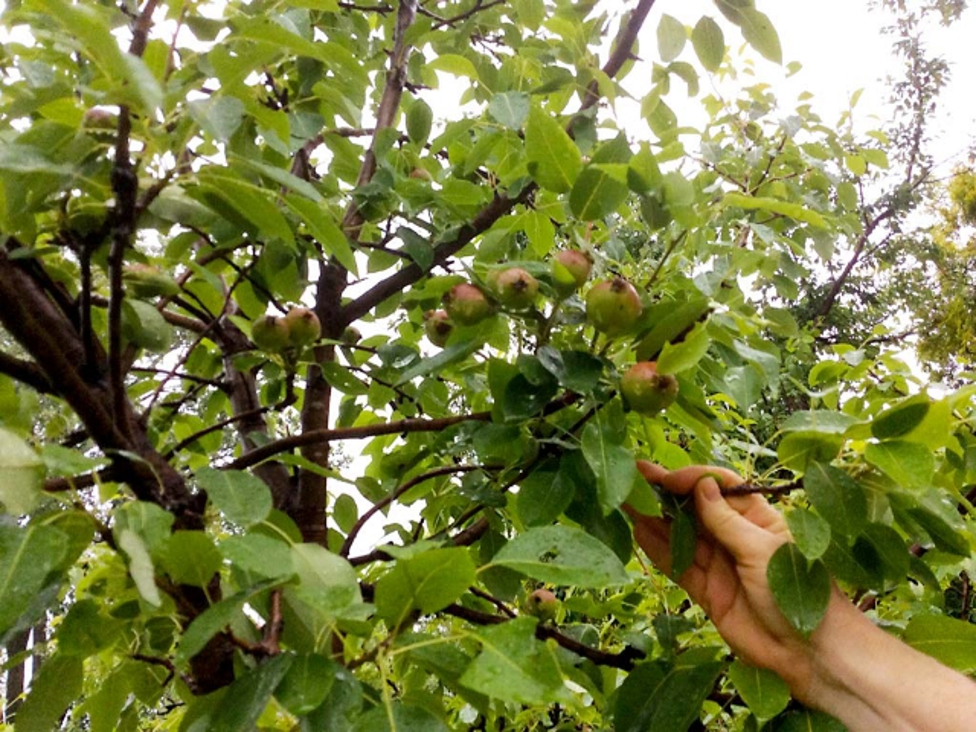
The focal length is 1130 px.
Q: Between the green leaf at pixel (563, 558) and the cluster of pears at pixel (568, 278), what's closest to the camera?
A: the green leaf
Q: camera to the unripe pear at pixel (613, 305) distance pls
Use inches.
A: 27.6 in
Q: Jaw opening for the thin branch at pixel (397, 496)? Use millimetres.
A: 6 mm
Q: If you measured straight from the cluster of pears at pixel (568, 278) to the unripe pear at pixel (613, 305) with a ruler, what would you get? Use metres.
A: 0.034 m
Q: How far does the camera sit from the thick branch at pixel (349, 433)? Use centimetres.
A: 74.5 cm
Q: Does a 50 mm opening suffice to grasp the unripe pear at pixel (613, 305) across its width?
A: yes
